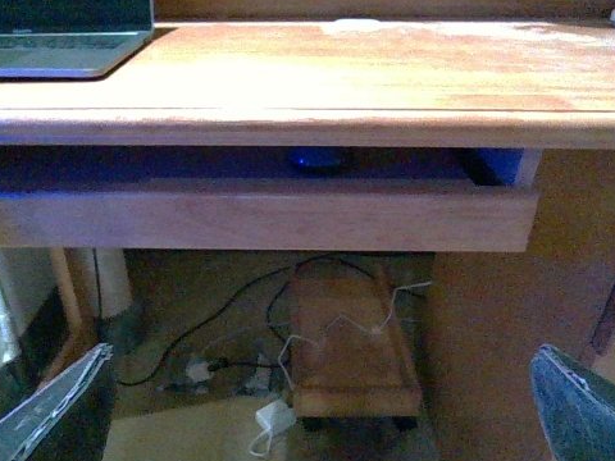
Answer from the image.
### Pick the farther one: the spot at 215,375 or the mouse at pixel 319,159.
The spot at 215,375 is further.

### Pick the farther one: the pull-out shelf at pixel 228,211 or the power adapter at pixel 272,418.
The power adapter is further.

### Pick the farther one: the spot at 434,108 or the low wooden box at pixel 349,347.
The low wooden box at pixel 349,347 is further.

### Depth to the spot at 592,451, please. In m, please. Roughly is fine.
Close to 0.09 metres.

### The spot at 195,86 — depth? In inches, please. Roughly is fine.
The camera is 16 inches from the spot at 195,86.

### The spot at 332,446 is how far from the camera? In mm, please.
I'd say 967 millimetres.

